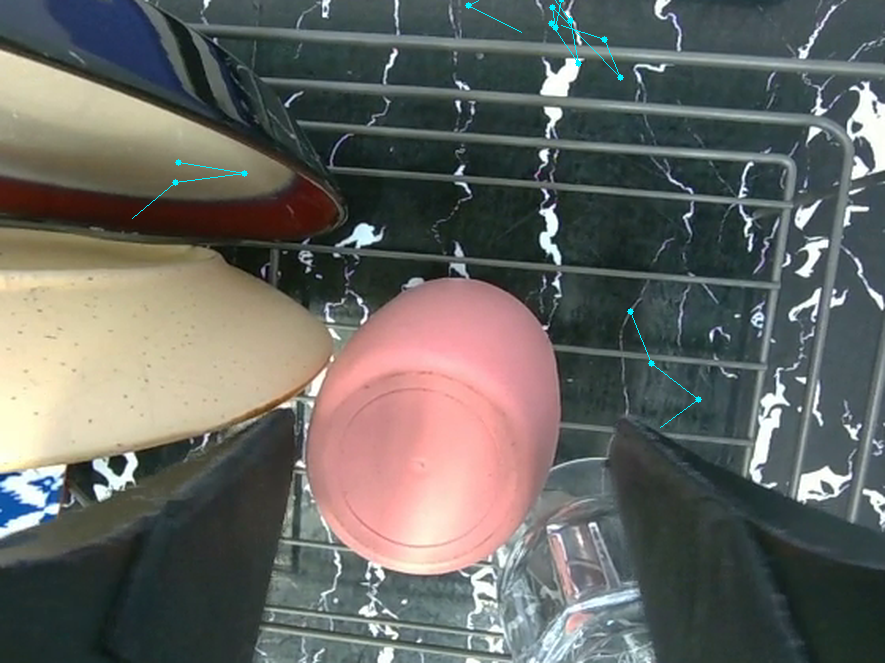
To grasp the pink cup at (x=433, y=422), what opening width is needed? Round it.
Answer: 6cm.
